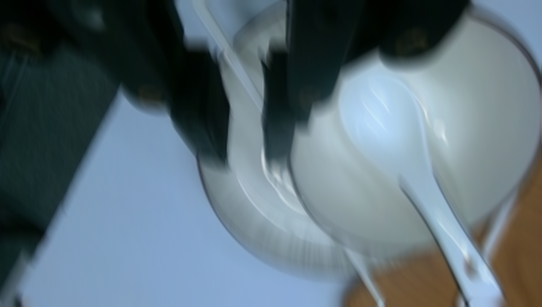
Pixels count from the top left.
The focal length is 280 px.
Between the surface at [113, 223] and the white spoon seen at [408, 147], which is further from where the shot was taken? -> surface at [113, 223]
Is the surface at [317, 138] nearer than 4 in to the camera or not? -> no
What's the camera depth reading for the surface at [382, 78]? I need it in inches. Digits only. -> 6.3
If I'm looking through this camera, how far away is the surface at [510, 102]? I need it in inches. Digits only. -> 5.0
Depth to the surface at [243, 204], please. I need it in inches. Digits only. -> 7.9
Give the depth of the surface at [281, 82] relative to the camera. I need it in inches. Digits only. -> 3.0
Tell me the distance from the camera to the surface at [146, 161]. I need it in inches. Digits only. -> 8.6
